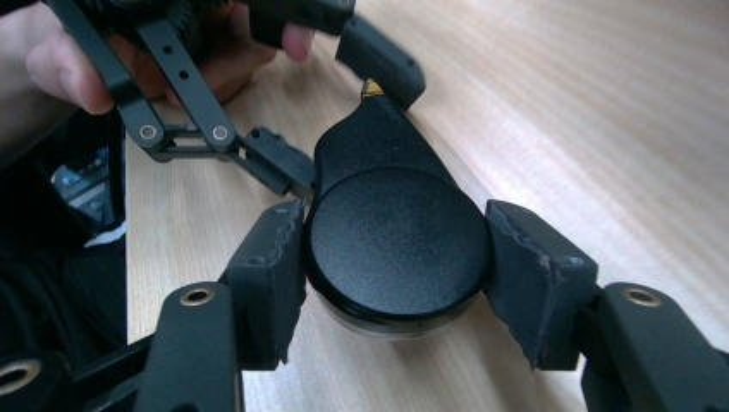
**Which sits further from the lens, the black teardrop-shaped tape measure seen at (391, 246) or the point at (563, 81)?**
The point at (563, 81).

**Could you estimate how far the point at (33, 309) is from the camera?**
240 mm.

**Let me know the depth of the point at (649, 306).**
60 mm.

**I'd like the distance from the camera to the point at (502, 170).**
137 mm.

